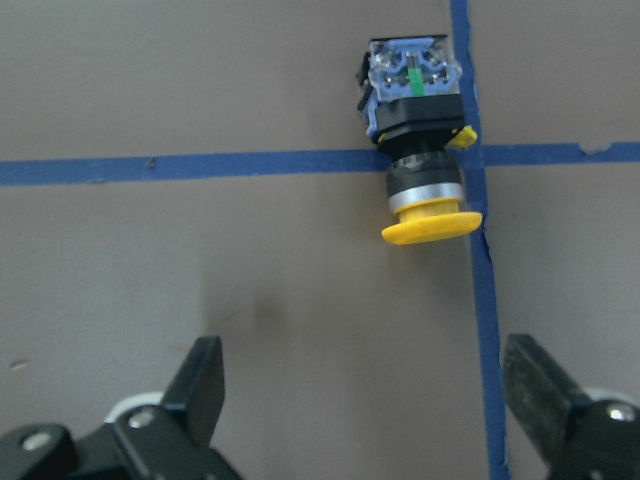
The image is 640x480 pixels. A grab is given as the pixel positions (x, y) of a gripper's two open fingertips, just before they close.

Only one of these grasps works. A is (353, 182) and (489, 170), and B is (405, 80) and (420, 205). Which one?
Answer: A

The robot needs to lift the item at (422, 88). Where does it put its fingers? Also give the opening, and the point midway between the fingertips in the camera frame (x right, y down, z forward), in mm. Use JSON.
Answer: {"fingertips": [[340, 156], [483, 141]], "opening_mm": 64, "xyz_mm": [37, -38, 199]}

